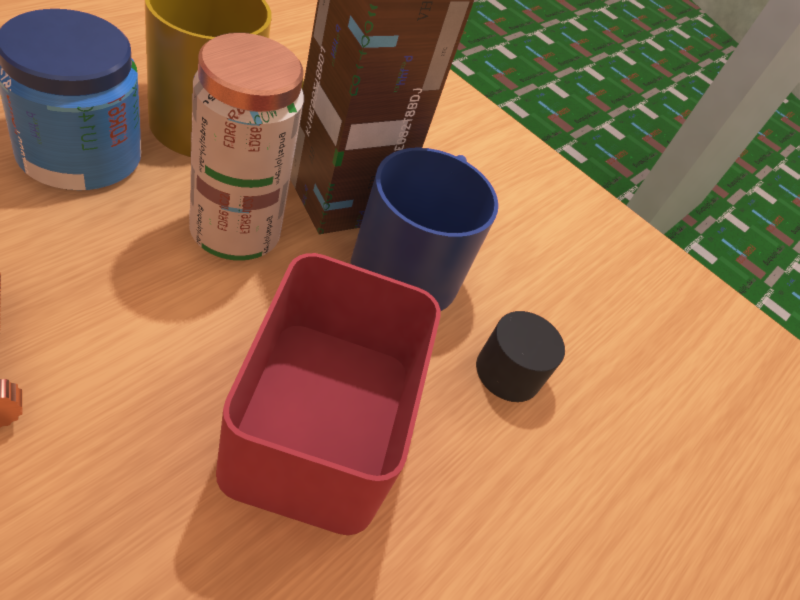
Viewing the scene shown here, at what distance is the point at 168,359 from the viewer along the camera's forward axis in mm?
429

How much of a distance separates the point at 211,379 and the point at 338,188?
0.167 meters

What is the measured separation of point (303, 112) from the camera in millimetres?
508

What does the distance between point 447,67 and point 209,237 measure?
0.200 m

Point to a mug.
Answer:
(431, 204)

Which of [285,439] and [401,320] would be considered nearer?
[285,439]

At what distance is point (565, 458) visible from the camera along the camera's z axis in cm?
45.9

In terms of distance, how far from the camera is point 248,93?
38.2 cm

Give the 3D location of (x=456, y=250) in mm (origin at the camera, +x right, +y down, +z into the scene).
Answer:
(38, -33, 452)

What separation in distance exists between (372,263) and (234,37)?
0.171 m

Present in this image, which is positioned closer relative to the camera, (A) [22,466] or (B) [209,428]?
(A) [22,466]

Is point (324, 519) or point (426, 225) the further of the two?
point (426, 225)

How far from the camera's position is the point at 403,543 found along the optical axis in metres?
0.394

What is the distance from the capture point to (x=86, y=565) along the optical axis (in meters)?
0.345

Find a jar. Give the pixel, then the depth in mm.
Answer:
(70,98), 436 mm

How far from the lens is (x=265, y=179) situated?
1.424ft

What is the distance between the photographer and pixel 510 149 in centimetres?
67.0

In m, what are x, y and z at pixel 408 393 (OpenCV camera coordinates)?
(0.005, 0.057, 0.413)

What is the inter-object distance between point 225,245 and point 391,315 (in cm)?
13.1
